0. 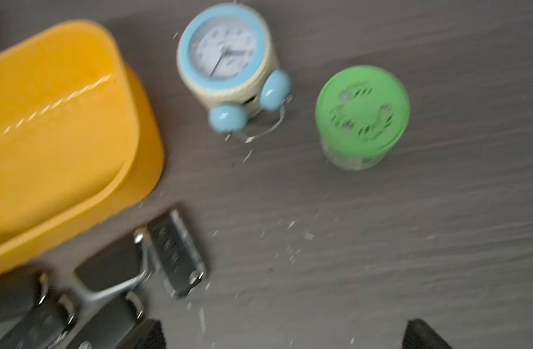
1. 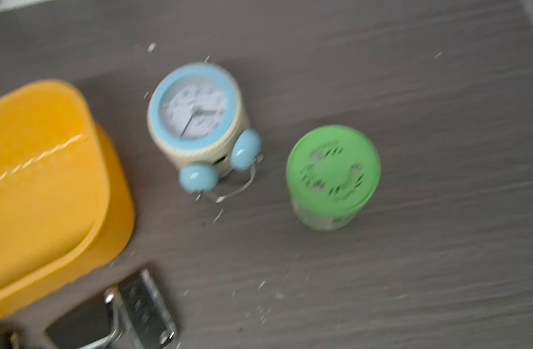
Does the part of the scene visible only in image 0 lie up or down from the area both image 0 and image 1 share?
down

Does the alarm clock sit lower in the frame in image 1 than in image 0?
yes

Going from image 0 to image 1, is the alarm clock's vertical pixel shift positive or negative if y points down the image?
positive

